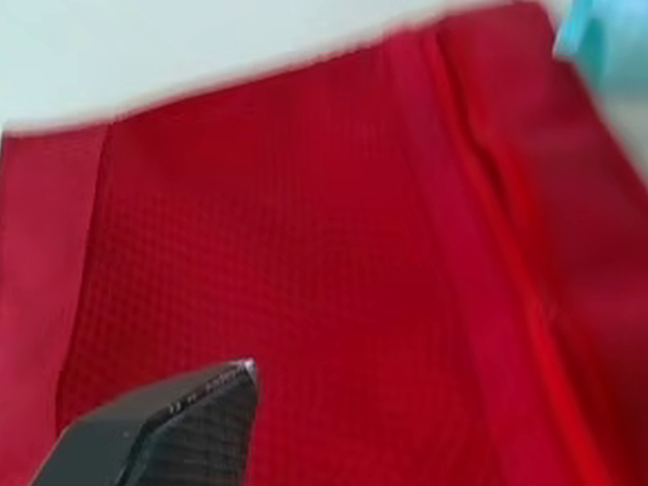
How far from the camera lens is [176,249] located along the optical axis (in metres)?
0.22

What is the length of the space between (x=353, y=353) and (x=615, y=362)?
5.6 cm

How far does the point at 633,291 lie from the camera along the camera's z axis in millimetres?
164

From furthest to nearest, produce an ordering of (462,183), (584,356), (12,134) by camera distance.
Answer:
1. (12,134)
2. (462,183)
3. (584,356)

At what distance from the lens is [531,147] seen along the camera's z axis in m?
0.20

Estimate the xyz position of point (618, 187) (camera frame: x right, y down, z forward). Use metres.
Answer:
(0.066, -0.013, 0.189)

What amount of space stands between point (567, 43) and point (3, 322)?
0.523 feet

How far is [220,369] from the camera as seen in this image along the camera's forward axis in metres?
0.10

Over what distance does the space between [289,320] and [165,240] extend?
1.88 inches

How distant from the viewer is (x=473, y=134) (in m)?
0.22

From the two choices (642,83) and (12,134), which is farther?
(12,134)

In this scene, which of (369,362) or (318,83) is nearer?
(369,362)

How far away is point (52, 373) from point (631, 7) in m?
0.16

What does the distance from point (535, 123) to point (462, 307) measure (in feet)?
0.19

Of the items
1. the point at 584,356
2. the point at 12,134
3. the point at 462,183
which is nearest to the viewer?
the point at 584,356

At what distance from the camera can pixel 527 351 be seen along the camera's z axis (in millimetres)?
157

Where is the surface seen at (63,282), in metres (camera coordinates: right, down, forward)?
(-0.063, 0.010, 0.227)

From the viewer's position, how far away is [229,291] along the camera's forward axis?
0.21 meters

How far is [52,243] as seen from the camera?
241 mm

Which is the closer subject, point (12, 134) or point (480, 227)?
point (480, 227)

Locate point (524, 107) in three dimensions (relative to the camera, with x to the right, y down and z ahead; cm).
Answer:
(5.1, -3.4, 21.6)

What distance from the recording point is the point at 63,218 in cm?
24.7
